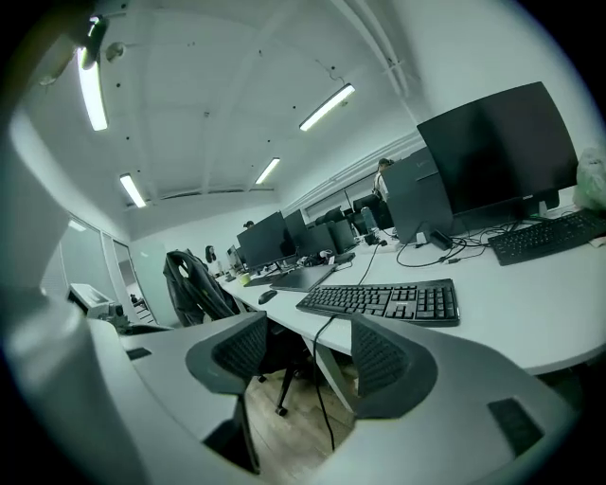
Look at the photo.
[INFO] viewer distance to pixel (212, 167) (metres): 3.105
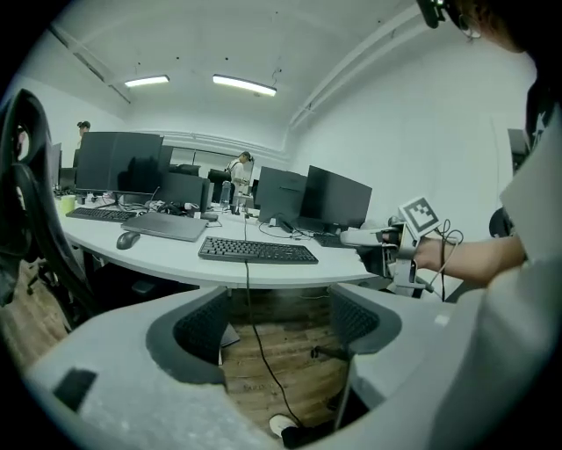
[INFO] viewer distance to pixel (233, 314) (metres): 0.931
